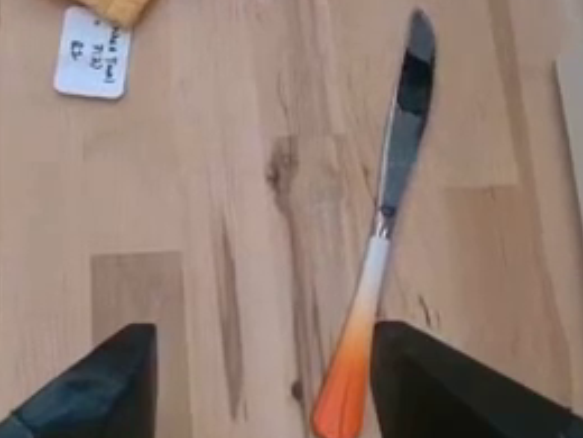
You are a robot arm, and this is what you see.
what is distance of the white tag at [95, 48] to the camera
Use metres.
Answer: 0.374
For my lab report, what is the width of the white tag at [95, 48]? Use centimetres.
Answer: 3.5
